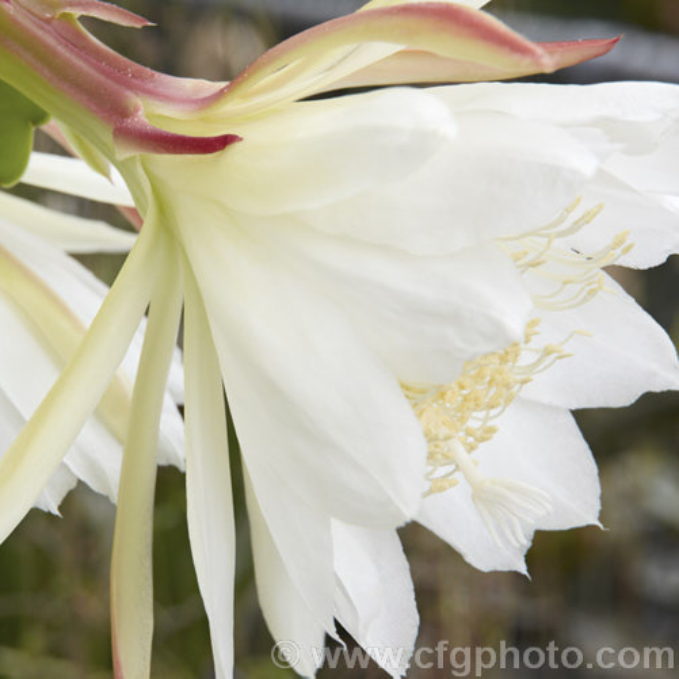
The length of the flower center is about 6.0 centimeters.
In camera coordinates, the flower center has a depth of 31.8 centimeters.
